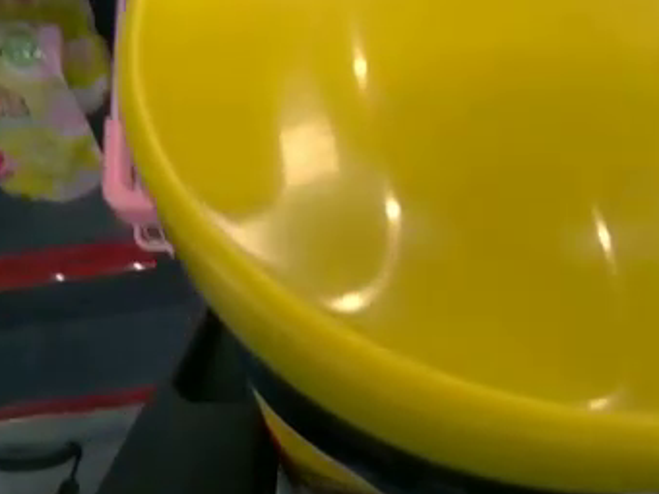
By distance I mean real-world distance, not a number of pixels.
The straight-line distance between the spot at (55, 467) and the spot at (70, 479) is 3 inches.
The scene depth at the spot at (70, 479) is 40 inches.
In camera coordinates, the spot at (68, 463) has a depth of 41 inches.
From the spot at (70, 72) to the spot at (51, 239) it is 7 inches.
